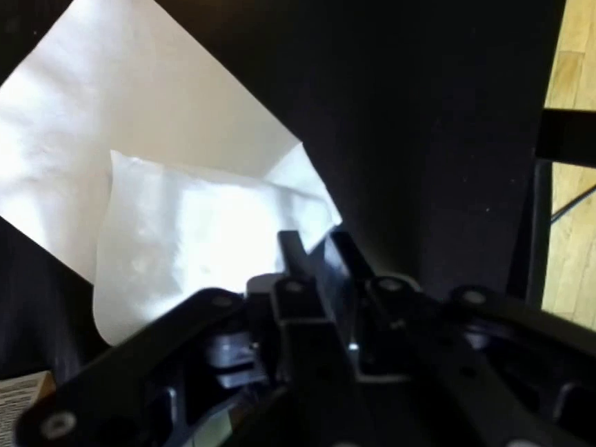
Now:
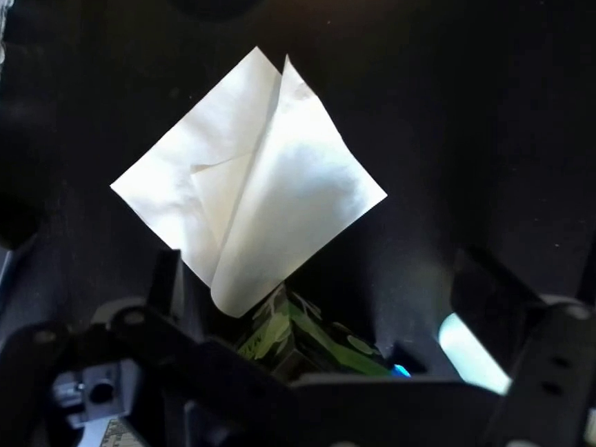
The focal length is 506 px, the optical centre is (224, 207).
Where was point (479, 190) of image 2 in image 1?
[400, 147]
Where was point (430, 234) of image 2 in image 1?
[349, 204]
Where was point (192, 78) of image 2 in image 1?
[37, 8]
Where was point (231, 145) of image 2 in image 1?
[96, 97]
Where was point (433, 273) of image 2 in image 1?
hidden
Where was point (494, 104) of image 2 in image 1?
[413, 42]
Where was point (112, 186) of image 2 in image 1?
out of view
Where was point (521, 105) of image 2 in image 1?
[443, 43]
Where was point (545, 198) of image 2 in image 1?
[473, 154]
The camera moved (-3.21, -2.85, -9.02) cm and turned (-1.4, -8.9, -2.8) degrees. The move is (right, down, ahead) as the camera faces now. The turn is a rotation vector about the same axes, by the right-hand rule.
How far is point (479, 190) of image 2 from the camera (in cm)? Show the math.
Same point in image 1: (400, 147)
Lens distortion: small
Corrected for the turn = (400, 147) rotated by (1.4, 8.9, 2.8) degrees = (498, 141)
Shift in y = 141 − 190 = -49 px
Pixels from centre = 141 − 207 = -66 px
Depth = (focal length × move down − pixels from centre × move ahead) / shift = (506 × (-2.85) − (-66) × (-9.02)) / (-49) = (-1442.1 − 595.32) / (-49) = -2037.42 / (-49) = 41.6 cm
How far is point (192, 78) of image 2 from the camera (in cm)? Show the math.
Same point in image 1: (37, 8)
Lens distortion: small
Corrected for the turn = (37, 8) rotated by (1.4, 8.9, 2.8) degrees = (130, -4)
Shift in y = -4 − 78 = -82 px
Pixels from centre = -4 − 207 = -211 px
Depth = (focal length × move down − pixels from centre × move ahead) / shift = (506 × (-2.85) − (-211) × (-9.02)) / (-82) = (-1442.1 − 1903.22) / (-82) = -3345.32 / (-82) = 40.8 cm
